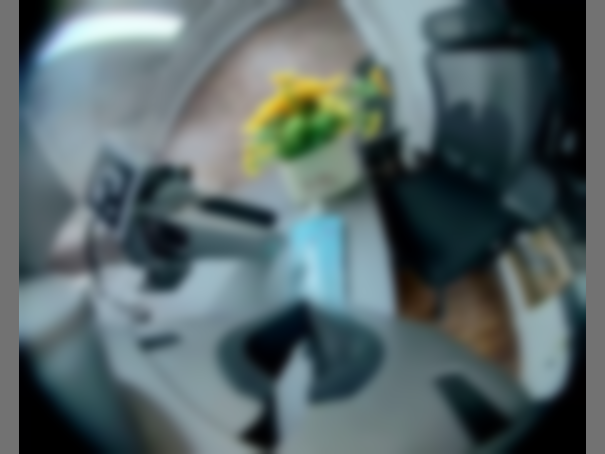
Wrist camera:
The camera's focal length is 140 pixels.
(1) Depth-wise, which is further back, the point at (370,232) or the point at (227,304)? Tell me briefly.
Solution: The point at (227,304) is the more distant one.
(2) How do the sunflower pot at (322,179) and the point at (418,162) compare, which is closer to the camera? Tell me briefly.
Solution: The sunflower pot at (322,179) is closest.
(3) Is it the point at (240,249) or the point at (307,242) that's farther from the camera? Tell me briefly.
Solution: That would be the point at (307,242).
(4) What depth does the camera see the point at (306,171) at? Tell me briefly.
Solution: Looks like 18.5 cm.
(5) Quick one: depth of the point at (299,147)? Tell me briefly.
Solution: The depth is 15.6 cm.
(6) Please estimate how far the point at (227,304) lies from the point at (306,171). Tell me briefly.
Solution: Roughly 23.1 cm.
